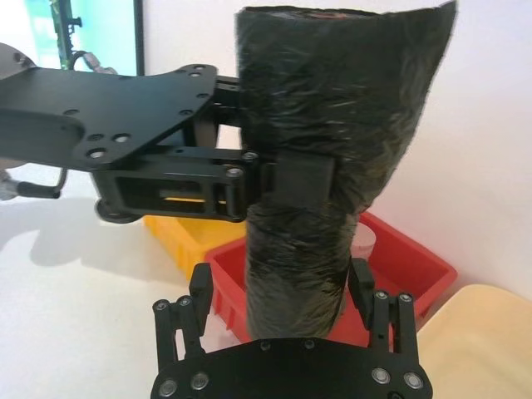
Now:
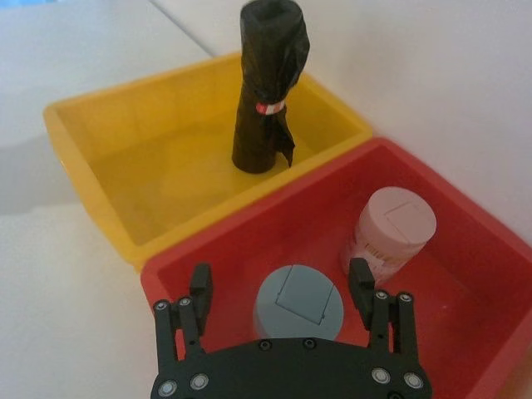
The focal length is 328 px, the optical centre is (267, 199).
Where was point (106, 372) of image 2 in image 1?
hidden
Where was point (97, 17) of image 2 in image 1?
hidden
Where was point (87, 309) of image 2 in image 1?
[154, 301]
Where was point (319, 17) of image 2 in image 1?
hidden
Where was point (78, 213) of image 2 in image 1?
[143, 246]
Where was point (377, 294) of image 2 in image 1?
on the gripper
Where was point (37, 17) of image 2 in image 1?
hidden
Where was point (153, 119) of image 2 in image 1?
hidden
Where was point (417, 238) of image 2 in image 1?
[365, 244]
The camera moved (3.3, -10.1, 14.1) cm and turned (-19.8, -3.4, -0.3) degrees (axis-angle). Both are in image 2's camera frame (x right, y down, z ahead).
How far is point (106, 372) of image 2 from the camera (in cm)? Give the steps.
Same point in image 1: hidden, so can't triangulate
Estimated depth: about 22.4 cm
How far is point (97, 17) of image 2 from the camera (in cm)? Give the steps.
Same point in image 1: hidden, so can't triangulate
Estimated depth: about 49.4 cm
